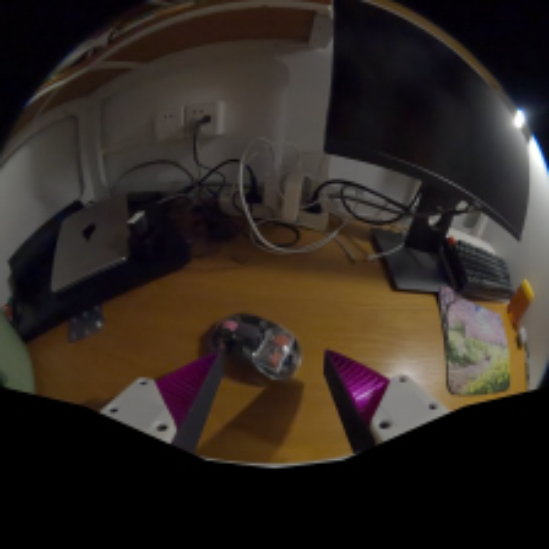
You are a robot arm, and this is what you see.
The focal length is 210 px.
Estimate the camera's range to the mouse at x=256, y=346.
Answer: 0.197 m
Estimate depth: the point at x=422, y=341.
Answer: 0.241 m
How much distance separates the camera from the smooth wooden worktop at x=295, y=283?
Answer: 0.311 m
Say how far the mouse at x=256, y=346 is from the smooth wooden worktop at x=295, y=283.
Answer: 0.136 m
Judging from the image, how far is the point at x=295, y=319 from the point at x=270, y=361?
Answer: 0.080 m
Please give distance of the point at x=292, y=243 from the point at x=273, y=273.
Answer: 0.087 m
Is the distance from the camera to the point at x=270, y=361 smaller than the distance from the camera to the point at x=258, y=219?
Answer: Yes
Distance of the point at x=165, y=234 from the lens?
Answer: 0.330 m
